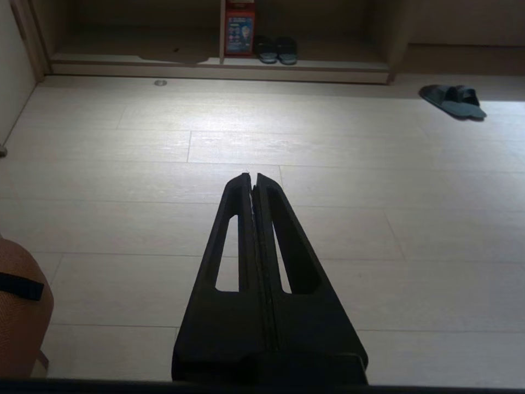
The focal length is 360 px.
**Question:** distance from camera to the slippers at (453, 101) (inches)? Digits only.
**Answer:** 61.0

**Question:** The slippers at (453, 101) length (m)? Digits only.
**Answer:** 0.229

